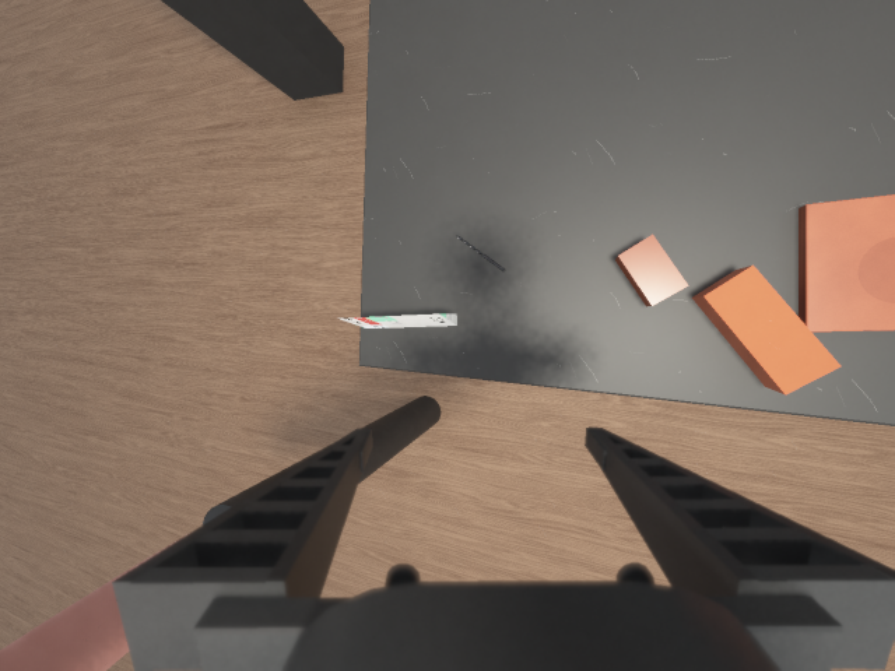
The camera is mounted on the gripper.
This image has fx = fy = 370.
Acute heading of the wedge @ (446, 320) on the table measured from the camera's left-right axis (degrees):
2
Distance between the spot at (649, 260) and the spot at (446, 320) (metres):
0.17
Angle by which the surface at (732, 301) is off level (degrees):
0
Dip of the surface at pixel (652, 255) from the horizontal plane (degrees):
0
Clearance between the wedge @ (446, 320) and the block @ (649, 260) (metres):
0.15
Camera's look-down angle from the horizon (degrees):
70
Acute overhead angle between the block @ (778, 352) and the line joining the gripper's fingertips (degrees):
54
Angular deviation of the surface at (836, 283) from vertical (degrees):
90
